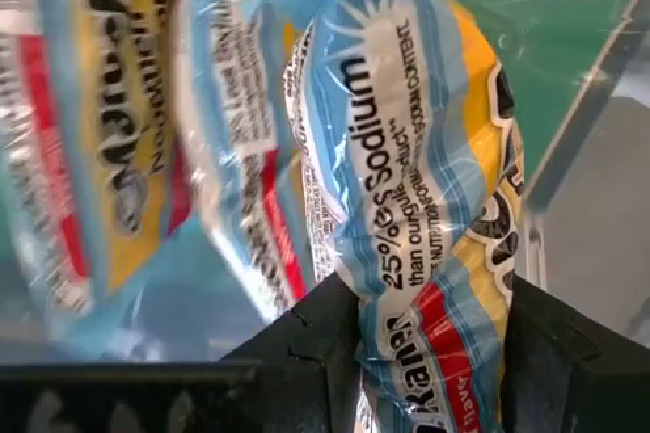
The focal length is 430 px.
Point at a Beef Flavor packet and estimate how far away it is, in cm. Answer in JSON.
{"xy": [401, 104], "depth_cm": 6.6}
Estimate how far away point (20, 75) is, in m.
0.102
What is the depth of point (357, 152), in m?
0.066
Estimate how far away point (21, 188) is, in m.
0.110
